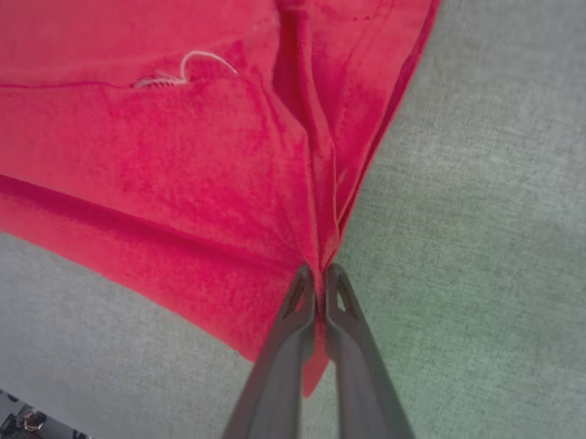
**What's the distance from my viewpoint to pixel (163,260)? (in mm) Number only.**
131

**What's the distance from my viewpoint to pixel (116,148)? (in mm) Number only.**
135

**What's the distance from my viewpoint to pixel (1,330)? (in mm) Number only.**
172

**What's the distance from my viewpoint to pixel (88,300)? (in mm) Number only.**
150

